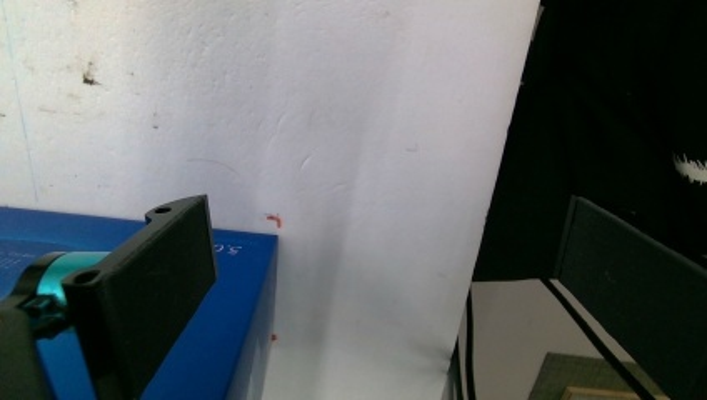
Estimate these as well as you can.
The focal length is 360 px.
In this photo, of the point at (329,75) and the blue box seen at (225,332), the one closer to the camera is the blue box seen at (225,332).
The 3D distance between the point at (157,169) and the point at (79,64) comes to 7 cm.
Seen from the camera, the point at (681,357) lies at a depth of 7 cm.
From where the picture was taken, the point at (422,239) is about 25 cm away.
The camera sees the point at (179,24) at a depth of 20 cm.
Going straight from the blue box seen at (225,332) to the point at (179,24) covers 17 cm.
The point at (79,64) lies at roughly 20 cm from the camera.
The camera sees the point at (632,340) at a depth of 8 cm.
